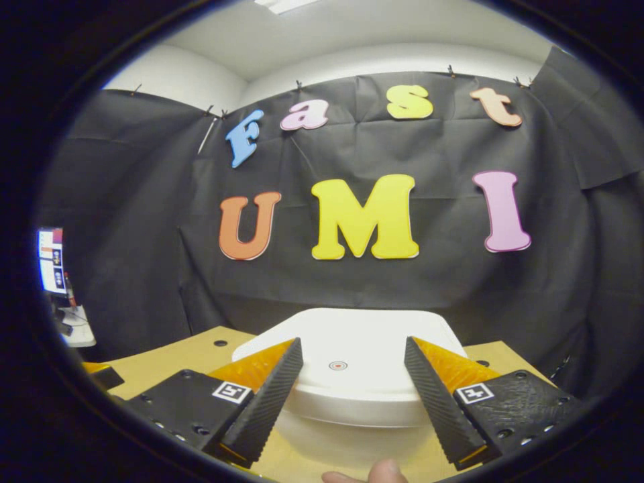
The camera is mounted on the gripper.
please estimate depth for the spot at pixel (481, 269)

Seen from the camera, the spot at pixel (481, 269) lies at a depth of 49 centimeters.

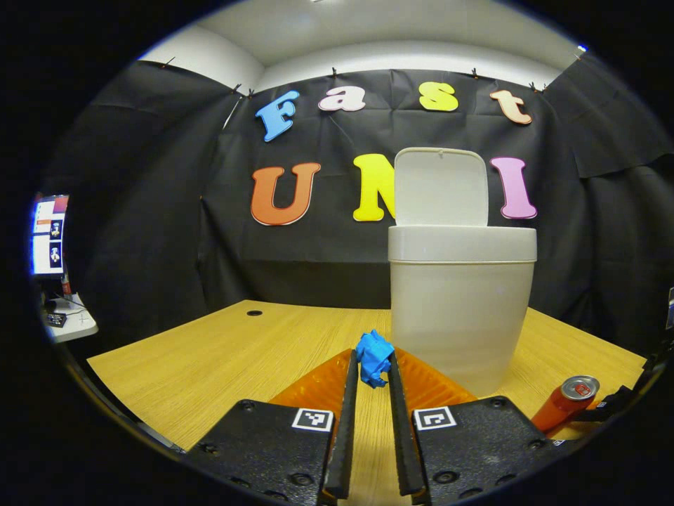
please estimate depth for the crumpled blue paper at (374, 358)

Seen from the camera, the crumpled blue paper at (374, 358) lies at a depth of 12 centimeters.

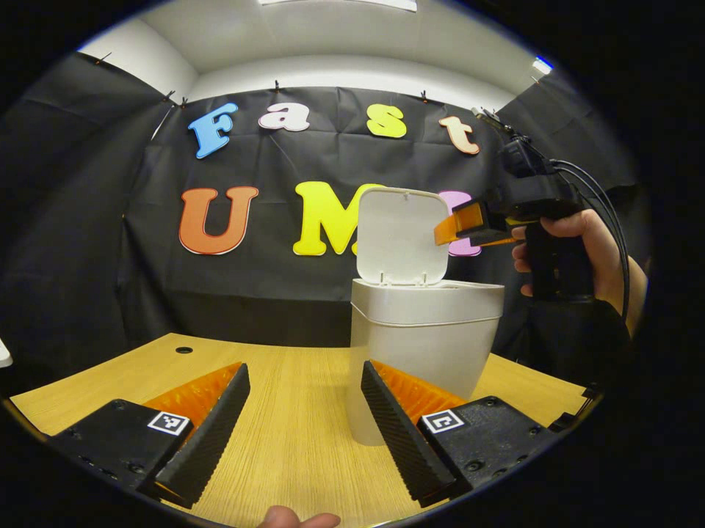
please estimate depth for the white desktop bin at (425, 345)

Seen from the camera, the white desktop bin at (425, 345) lies at a depth of 24 centimeters.

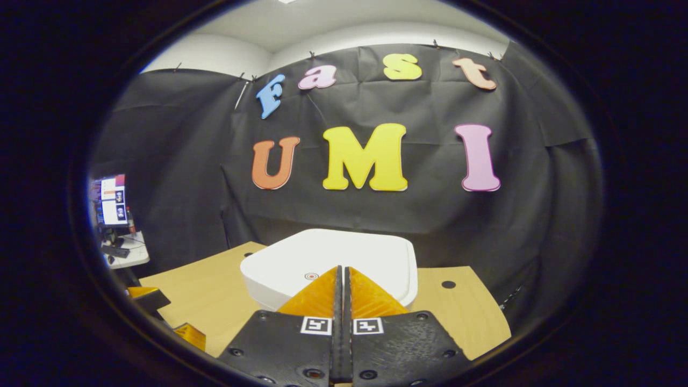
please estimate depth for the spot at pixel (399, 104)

Seen from the camera, the spot at pixel (399, 104) lies at a depth of 60 centimeters.

